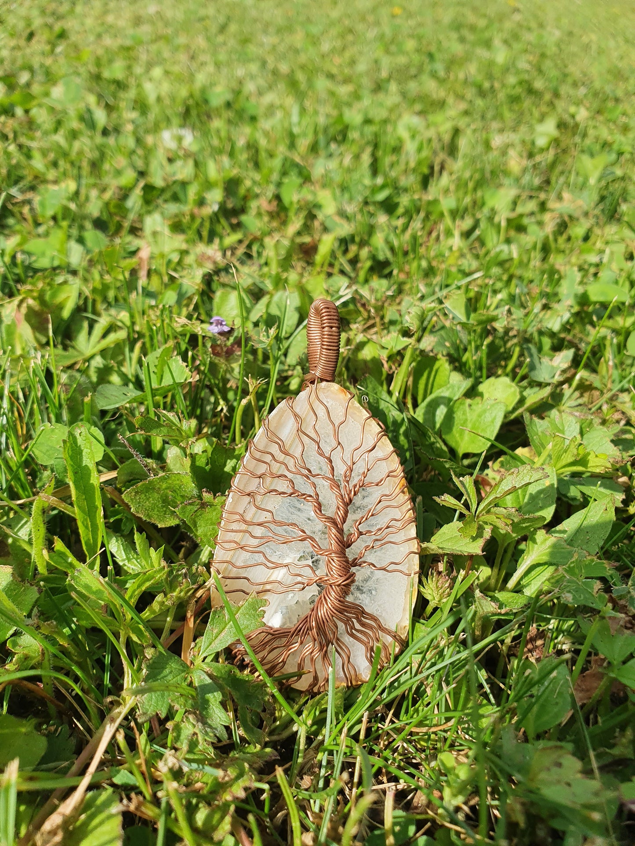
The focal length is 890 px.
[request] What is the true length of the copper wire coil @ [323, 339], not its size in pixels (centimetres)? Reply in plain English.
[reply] Along its longest axis, the copper wire coil @ [323, 339] measures 1.6 centimetres.
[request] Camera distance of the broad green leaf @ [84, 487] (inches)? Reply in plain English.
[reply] From the lens, the broad green leaf @ [84, 487] is about 7.1 inches away.
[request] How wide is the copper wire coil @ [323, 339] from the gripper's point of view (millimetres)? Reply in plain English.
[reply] The copper wire coil @ [323, 339] has a width of 6 millimetres.
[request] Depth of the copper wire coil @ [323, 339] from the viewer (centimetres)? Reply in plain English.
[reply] Looking through the camera, the copper wire coil @ [323, 339] is about 17.5 centimetres away.
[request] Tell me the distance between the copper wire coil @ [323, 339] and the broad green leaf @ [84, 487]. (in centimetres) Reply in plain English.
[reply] A string stretched from the copper wire coil @ [323, 339] to the broad green leaf @ [84, 487] would measure 5.7 centimetres.
